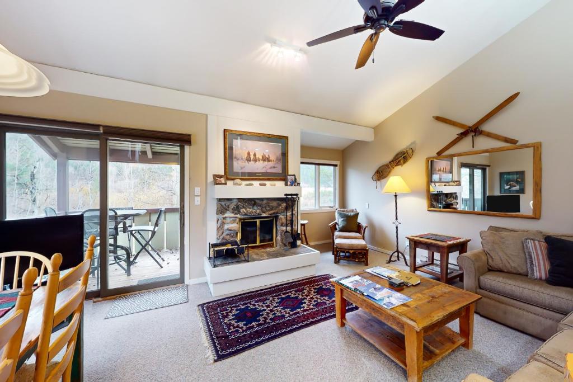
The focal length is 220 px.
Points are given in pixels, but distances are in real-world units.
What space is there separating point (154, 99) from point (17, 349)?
3019 mm

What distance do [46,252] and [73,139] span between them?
154 centimetres

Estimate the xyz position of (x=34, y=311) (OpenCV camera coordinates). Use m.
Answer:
(-1.29, 0.62, 1.14)

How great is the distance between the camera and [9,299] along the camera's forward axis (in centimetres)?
124

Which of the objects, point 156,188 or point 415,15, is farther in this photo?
point 156,188

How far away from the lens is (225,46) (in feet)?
8.61

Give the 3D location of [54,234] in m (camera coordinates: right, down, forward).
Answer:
(-2.04, 0.38, 1.95)

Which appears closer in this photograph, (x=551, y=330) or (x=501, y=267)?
(x=551, y=330)

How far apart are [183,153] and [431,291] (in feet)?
11.1

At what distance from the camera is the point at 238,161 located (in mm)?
3531

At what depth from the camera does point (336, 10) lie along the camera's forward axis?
93.5 inches

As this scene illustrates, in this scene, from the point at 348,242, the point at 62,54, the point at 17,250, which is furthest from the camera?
the point at 348,242

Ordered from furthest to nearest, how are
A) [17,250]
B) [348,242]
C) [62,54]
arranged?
[348,242] → [62,54] → [17,250]

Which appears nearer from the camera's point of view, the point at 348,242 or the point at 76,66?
the point at 76,66

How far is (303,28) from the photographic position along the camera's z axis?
2.52 meters

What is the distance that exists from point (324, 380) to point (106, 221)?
3.05 metres

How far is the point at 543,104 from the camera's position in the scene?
2699 millimetres

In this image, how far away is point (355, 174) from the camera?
5371 millimetres

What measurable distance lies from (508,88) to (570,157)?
1.12m

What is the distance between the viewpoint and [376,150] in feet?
15.8

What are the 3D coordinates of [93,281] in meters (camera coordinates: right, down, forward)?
(-2.48, 1.16, 2.86)

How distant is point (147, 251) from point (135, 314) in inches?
36.6

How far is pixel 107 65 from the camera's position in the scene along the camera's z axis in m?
2.62
